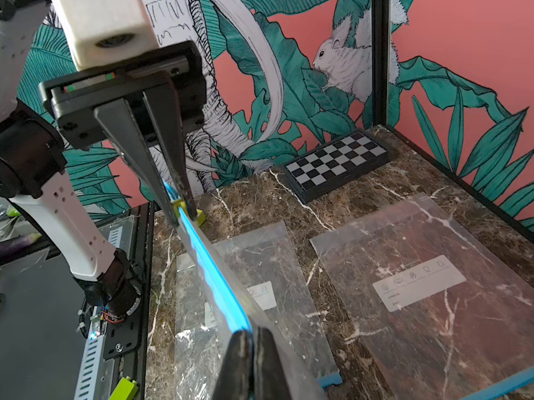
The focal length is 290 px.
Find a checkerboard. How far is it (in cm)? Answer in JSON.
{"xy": [353, 154], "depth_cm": 72.7}
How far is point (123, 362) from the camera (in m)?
0.536
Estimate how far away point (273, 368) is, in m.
0.074
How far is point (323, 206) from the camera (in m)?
0.678
